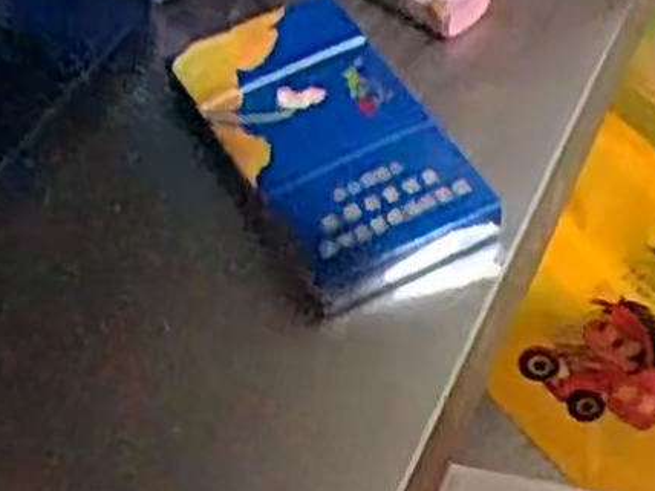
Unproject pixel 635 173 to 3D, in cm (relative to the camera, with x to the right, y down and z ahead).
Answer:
(17.5, -4.1, 66.9)

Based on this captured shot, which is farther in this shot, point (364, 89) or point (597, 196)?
point (597, 196)

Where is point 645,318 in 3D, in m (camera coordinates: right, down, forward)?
(0.174, 0.040, 0.641)

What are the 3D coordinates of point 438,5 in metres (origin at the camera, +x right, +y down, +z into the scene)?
(0.034, -0.073, 0.366)

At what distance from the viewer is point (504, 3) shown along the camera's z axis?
381 mm

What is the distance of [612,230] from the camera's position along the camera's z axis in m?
0.666

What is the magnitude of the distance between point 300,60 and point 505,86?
66mm

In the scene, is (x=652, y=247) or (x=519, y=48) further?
(x=652, y=247)

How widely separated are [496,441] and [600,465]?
5.4 cm

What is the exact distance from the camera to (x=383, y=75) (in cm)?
34.5

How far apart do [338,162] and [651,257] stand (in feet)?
1.263

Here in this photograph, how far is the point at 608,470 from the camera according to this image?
0.586 metres

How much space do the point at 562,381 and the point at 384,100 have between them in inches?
12.98

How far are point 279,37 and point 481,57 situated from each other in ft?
0.209

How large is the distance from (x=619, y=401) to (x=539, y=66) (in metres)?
0.290

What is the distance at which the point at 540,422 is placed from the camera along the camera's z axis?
0.610 metres

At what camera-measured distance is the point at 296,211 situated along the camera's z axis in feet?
1.041

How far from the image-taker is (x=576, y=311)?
2.163 ft

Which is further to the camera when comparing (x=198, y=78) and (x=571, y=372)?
(x=571, y=372)

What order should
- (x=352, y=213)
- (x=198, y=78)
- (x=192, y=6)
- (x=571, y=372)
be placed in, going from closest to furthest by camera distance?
(x=352, y=213) → (x=198, y=78) → (x=192, y=6) → (x=571, y=372)

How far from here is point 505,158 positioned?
35.1 cm

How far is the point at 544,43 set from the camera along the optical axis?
0.379 metres

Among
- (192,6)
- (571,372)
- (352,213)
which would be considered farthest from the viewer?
(571,372)
